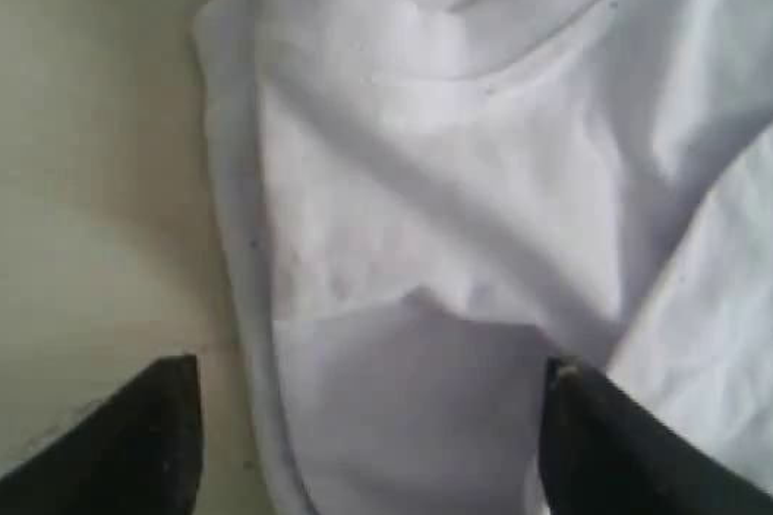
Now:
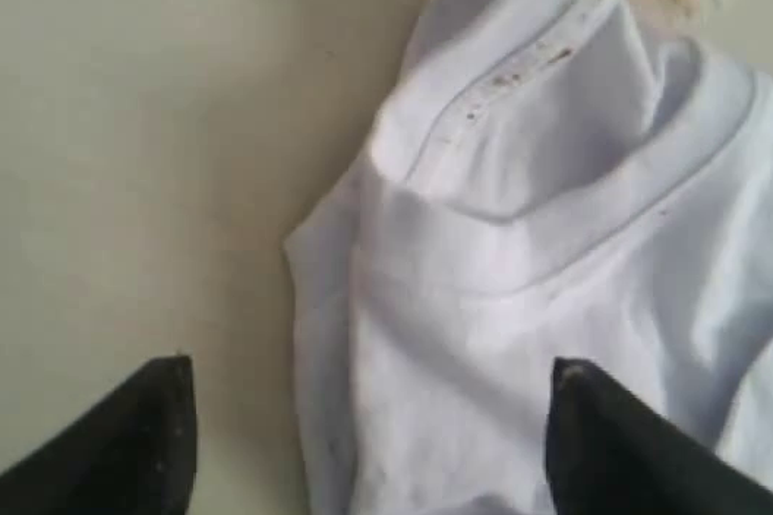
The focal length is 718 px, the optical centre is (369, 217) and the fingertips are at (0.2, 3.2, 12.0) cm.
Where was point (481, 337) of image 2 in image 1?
[400, 118]
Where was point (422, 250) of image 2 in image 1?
[327, 17]
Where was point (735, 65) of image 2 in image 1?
out of view
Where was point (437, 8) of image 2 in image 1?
out of view
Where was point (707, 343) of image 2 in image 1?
[669, 152]
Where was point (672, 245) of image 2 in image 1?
[626, 42]
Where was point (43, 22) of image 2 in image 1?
out of view
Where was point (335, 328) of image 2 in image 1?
[247, 113]
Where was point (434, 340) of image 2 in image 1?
[346, 118]
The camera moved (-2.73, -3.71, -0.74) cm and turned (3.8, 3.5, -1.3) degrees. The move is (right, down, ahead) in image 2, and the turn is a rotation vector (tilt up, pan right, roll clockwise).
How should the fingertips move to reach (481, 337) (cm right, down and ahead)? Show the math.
Same point in image 1: (400, 118)
Lens distortion: small
With the camera's turn undone = (400, 118) rotated by (-3.8, -3.5, 1.3) degrees = (358, 166)
Disparity in y = 166 - 337 = -171 px
Pixels from centre = 166 - 217 = -51 px
Depth = (focal length * move down - pixels from centre * move ahead) / disparity = (718 * (-3.71) - (-51) * (-0.74)) / (-171) = (-2663.78 - 37.74) / (-171) = -2701.52 / (-171) = 15.8 cm
Right of the camera = (x - centre x) * depth / focal length = (481 - 369) * 15.8 / 718 = 2.5 cm
Down from the camera = (y - centre y) * depth / focal length = (337 - 217) * 15.8 / 718 = 2.6 cm
From the fingertips = (right, down, depth) - fingertips = (2.5, 2.6, 15.8) - (0.2, 3.2, 12.0) = (2.3, -0.6, 3.8) cm
Would closing now pinch that exact spot? no
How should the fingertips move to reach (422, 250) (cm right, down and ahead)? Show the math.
Same point in image 1: (327, 17)
Lens distortion: small
With the camera's turn undone = (327, 17) rotated by (-3.8, -3.5, 1.3) degrees = (288, 65)
Disparity in y = 65 - 250 = -185 px
Pixels from centre = 65 - 217 = -152 px
Depth = (focal length * move down - pixels from centre * move ahead) / disparity = (718 * (-3.71) - (-152) * (-0.74)) / (-185) = (-2663.78 - 112.48) / (-185) = -2776.26 / (-185) = 15.0 cm
Right of the camera = (x - centre x) * depth / focal length = (422 - 369) * 15.0 / 718 = 1.1 cm
Down from the camera = (y - centre y) * depth / focal length = (250 - 217) * 15.0 / 718 = 0.7 cm
From the fingertips = (right, down, depth) - fingertips = (1.1, 0.7, 15.0) - (0.2, 3.2, 12.0) = (0.9, -2.5, 3.0) cm
Would closing now pinch that exact spot? no
